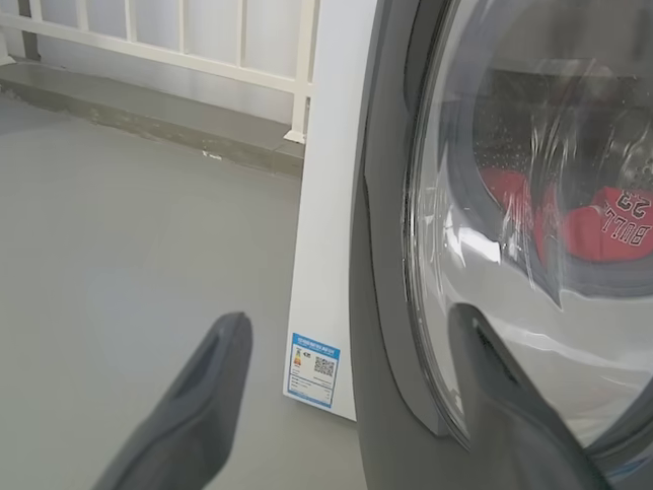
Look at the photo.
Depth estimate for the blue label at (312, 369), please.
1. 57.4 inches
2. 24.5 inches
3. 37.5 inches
2.
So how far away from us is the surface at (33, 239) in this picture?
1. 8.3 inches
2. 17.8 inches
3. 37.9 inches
3.
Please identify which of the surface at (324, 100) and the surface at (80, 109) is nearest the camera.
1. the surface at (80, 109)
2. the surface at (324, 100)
2.
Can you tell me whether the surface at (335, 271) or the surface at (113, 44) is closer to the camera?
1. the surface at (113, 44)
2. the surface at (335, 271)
2.
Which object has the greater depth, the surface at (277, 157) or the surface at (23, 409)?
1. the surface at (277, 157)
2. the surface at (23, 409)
1.
